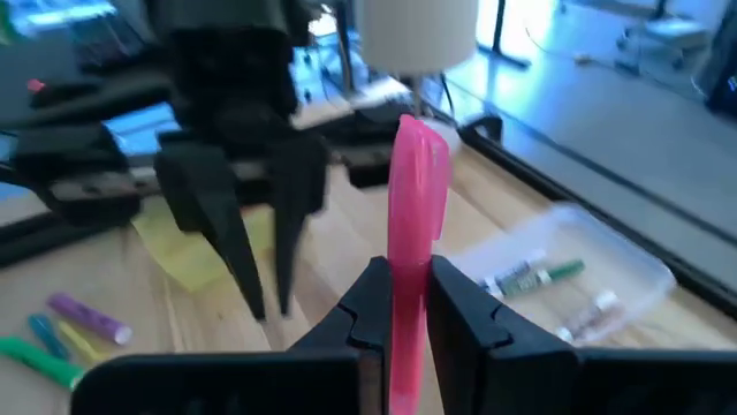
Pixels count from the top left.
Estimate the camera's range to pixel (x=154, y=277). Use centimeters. About 46 cm.
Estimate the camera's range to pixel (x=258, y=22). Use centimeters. About 15 cm.
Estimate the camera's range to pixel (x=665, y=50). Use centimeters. About 307 cm.
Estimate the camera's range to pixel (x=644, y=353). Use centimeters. About 4 cm.
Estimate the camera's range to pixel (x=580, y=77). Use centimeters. About 286 cm.
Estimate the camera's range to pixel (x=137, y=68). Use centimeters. About 82 cm.
